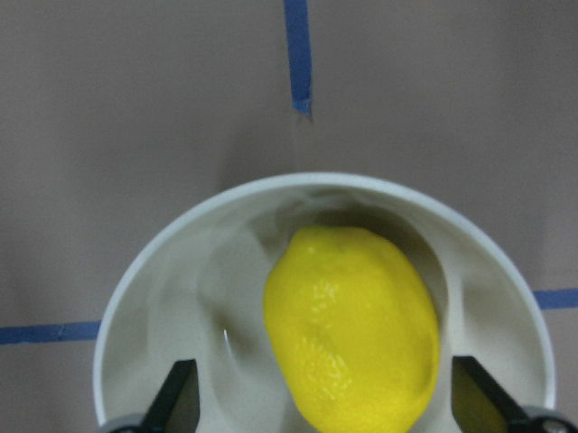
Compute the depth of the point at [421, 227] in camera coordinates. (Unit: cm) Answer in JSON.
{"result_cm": 17.4}

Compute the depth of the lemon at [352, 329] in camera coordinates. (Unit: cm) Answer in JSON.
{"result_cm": 15.1}

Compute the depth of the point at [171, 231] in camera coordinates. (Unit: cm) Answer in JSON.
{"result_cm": 13.0}

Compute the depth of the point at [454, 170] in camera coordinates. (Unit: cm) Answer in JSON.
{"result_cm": 18.9}

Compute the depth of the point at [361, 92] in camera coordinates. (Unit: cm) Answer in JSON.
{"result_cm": 18.5}

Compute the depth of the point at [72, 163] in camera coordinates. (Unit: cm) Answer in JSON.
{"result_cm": 20.2}

